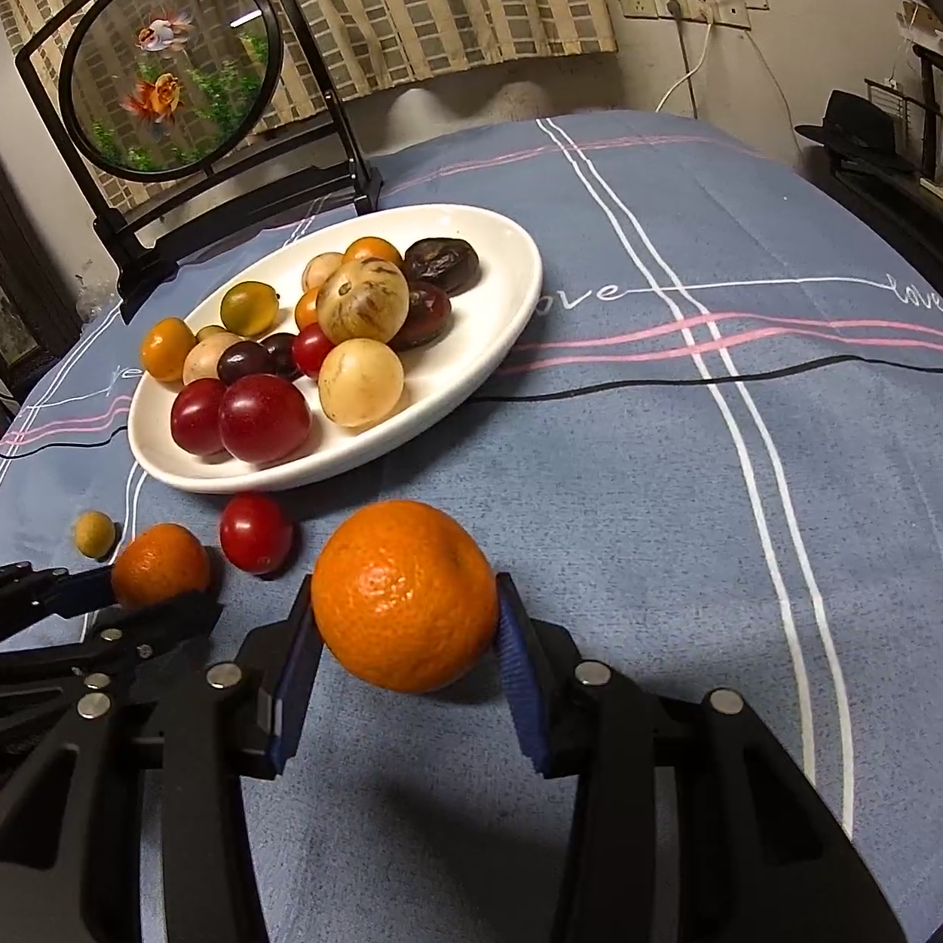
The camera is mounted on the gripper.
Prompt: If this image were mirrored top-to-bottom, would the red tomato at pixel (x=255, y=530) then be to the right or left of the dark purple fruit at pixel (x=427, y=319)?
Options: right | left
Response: left

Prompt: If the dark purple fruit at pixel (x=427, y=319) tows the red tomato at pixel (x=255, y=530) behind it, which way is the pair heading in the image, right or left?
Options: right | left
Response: right

